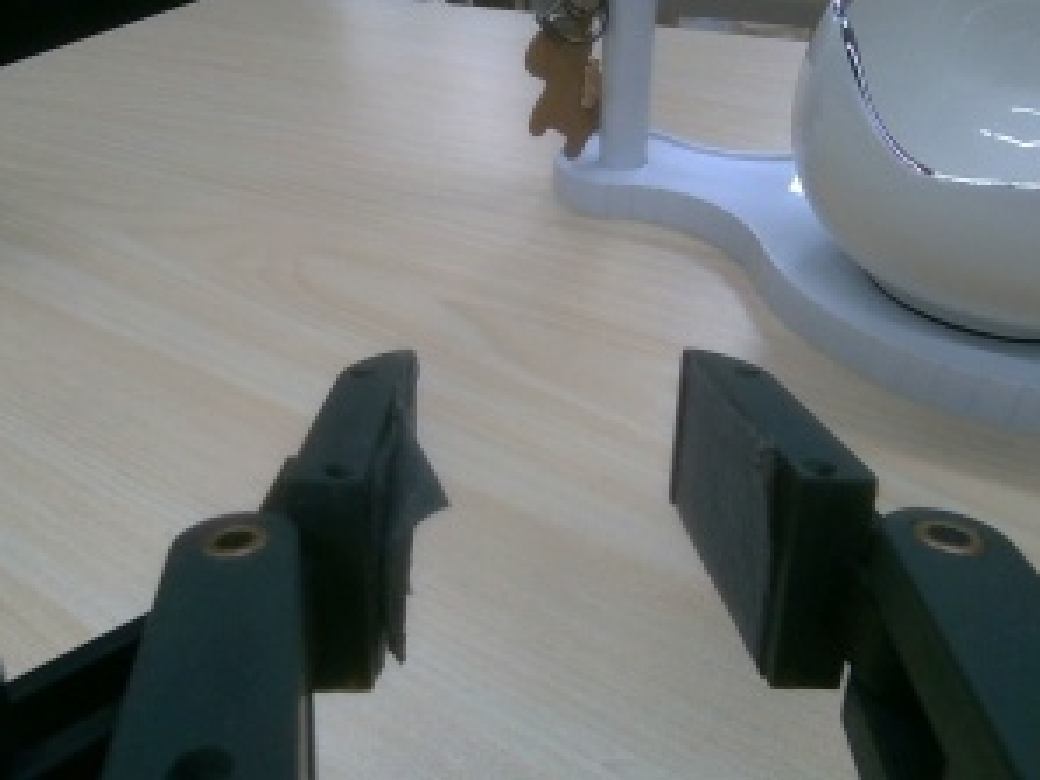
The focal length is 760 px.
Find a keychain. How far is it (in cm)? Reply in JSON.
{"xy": [576, 19], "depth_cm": 27.9}
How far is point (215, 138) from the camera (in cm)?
39.9
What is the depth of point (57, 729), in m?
0.061
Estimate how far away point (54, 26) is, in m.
0.952
